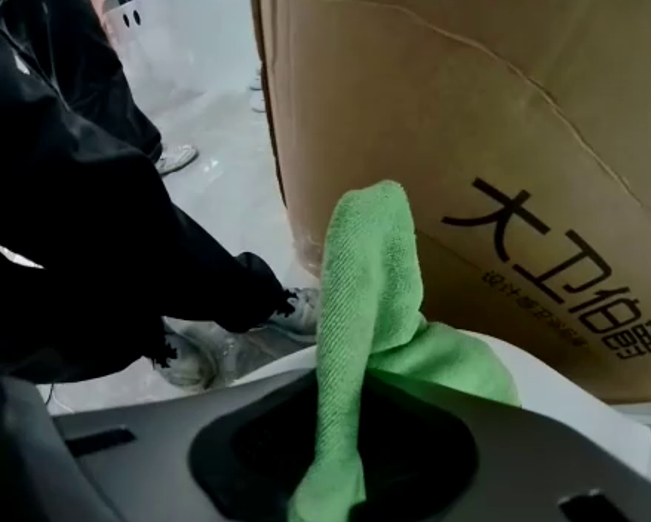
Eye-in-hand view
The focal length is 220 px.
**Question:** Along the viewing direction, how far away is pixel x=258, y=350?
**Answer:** It's about 18.7 inches away.

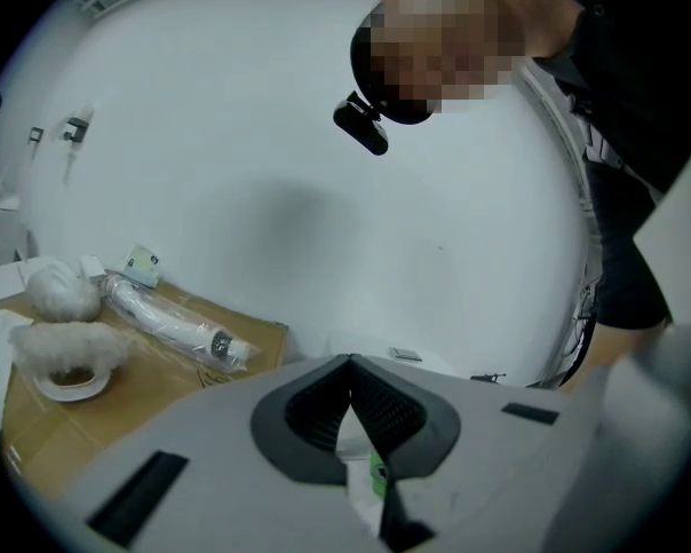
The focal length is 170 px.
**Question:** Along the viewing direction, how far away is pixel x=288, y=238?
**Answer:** It's about 17.1 inches away.

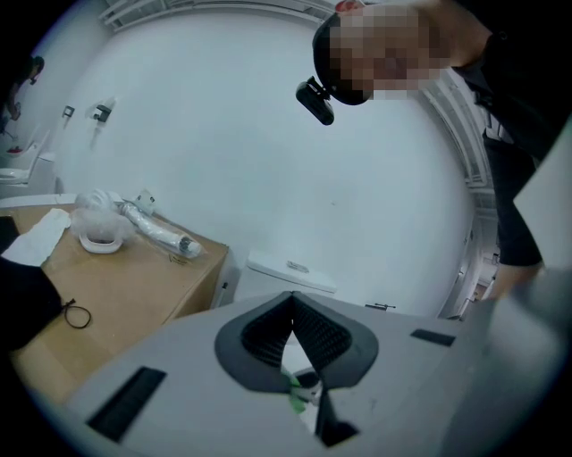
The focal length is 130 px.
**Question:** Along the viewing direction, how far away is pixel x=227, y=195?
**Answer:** It's about 22.1 inches away.

